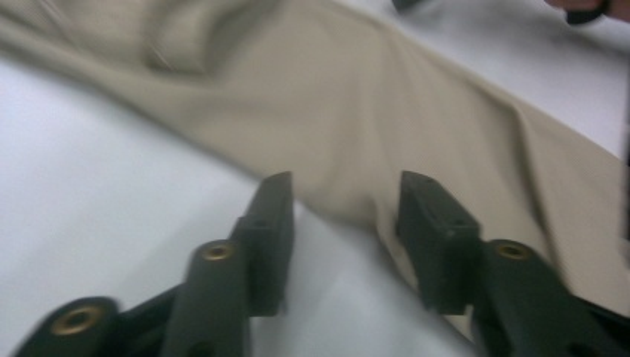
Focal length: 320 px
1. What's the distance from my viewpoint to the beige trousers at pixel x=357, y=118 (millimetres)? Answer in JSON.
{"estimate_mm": 149}
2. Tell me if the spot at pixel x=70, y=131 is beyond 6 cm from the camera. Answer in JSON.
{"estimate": true}
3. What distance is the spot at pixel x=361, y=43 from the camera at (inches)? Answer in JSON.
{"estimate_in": 7.3}
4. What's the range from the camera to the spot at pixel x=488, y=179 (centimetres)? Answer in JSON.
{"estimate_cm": 14.1}
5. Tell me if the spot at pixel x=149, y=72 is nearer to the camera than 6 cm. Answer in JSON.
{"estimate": false}
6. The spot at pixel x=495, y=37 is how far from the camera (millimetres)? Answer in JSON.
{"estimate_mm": 229}
